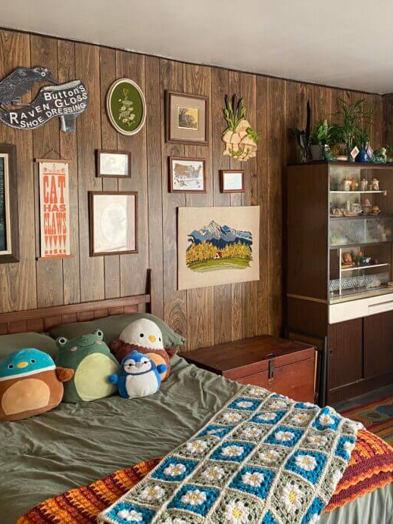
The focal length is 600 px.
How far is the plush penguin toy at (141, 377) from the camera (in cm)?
319.3
